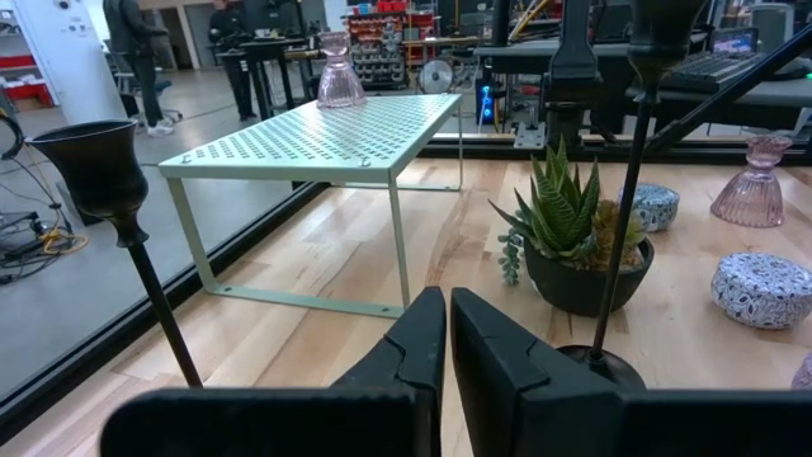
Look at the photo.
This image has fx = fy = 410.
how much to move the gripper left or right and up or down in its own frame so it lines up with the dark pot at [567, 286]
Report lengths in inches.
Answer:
4.7 inches to the right; 4.0 inches down
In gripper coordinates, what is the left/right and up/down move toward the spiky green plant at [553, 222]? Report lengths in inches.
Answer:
4.2 inches to the right; 2.1 inches down
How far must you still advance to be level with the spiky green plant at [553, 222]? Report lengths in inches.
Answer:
About 8.8 inches
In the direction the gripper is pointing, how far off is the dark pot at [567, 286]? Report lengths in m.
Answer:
About 0.206 metres
